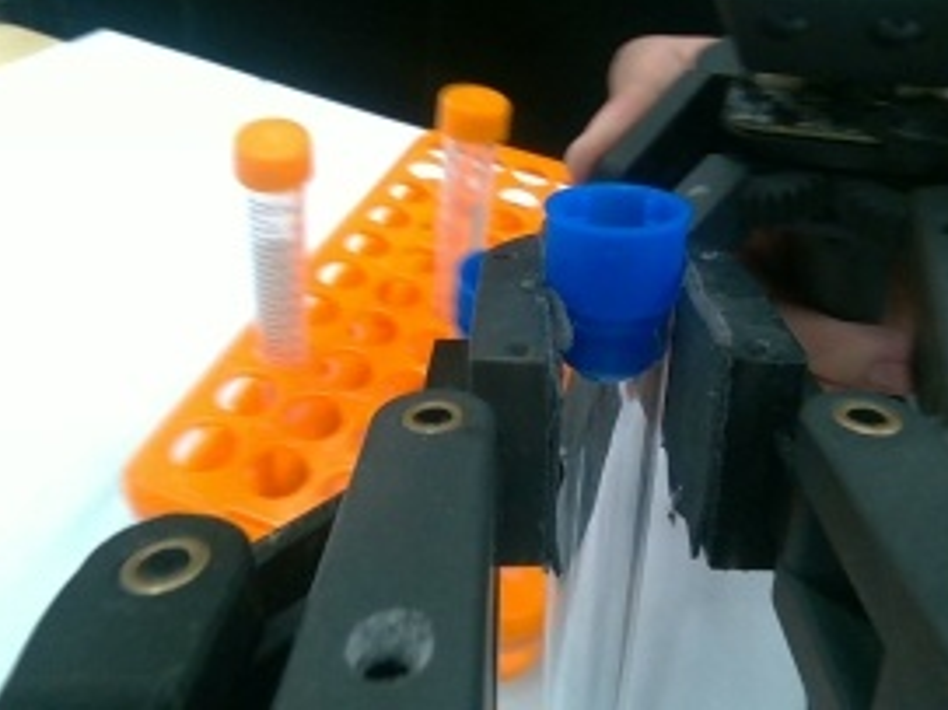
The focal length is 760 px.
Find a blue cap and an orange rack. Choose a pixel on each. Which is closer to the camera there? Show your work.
Blue cap: pixel (617, 264), depth ≈ 9.1 cm
Orange rack: pixel (309, 431), depth ≈ 23.4 cm
Depths: 9.1 < 23.4
Closer: blue cap
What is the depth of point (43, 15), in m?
1.239
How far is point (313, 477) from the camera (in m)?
0.215
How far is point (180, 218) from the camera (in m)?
0.375
